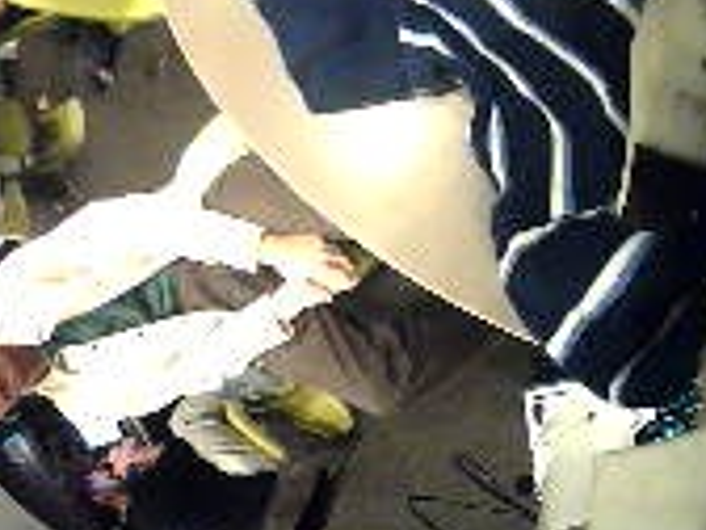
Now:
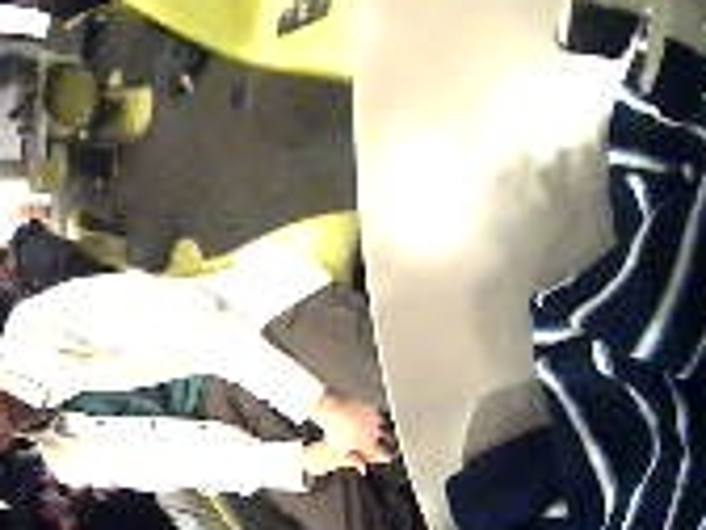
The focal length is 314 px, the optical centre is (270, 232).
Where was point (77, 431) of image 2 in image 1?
[78, 365]
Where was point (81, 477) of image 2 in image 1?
[96, 409]
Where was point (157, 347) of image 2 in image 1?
[119, 250]
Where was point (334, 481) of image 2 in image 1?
[309, 318]
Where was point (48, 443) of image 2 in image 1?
[58, 388]
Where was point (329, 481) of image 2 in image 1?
[305, 320]
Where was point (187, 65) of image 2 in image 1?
[100, 60]
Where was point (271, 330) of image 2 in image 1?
[207, 199]
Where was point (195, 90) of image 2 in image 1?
[114, 79]
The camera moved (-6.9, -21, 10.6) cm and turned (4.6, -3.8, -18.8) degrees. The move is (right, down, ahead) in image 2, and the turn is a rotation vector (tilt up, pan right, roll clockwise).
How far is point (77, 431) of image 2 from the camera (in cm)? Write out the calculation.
In image 1: (78, 365)
Lens distortion: too large to triangulate
Depth ≈ 49.5 cm
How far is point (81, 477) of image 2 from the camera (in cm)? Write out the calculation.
In image 1: (96, 409)
Lens distortion: too large to triangulate
Depth ≈ 48.2 cm
